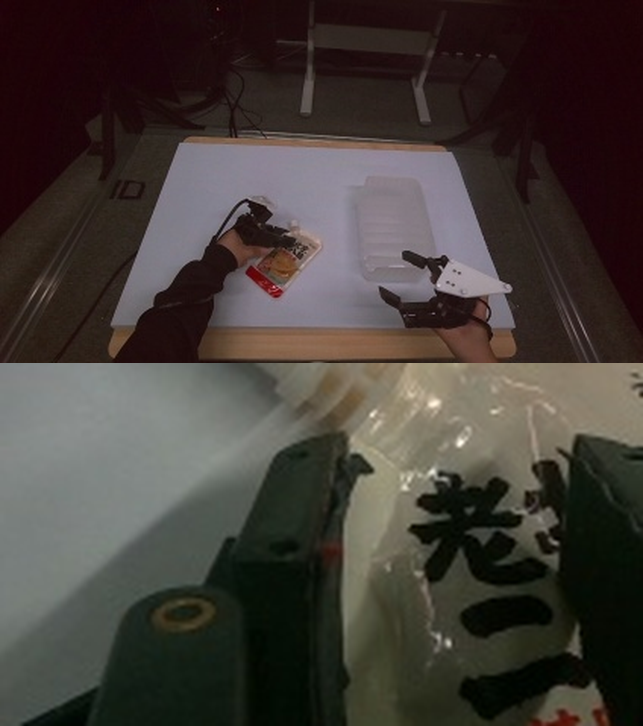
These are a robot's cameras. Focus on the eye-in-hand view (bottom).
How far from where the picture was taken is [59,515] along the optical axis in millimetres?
103

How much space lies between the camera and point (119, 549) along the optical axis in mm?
104

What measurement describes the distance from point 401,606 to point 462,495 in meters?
0.019

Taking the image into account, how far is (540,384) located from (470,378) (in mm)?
12

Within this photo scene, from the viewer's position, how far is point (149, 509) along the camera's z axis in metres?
0.107

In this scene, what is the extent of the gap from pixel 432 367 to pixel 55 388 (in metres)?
0.056

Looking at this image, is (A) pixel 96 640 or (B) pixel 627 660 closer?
(B) pixel 627 660

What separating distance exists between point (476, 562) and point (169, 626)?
0.047m

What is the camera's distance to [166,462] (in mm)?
109

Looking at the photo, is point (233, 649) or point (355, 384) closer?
point (233, 649)

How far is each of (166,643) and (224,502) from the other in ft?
0.150

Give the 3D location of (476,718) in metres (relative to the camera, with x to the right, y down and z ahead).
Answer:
(0.020, 0.022, 0.094)

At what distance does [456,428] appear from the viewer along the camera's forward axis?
0.357 ft

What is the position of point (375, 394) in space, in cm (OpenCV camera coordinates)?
(0.8, -2.2, 10.7)

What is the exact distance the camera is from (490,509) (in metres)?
0.103

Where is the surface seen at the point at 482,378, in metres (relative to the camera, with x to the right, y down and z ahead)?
(0.026, -0.027, 0.113)

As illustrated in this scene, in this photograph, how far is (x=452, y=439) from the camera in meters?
0.108

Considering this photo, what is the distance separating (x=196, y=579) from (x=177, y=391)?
30 millimetres

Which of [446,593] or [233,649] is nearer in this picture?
[233,649]

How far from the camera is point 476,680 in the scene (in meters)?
0.096

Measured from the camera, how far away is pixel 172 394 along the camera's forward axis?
0.113 m
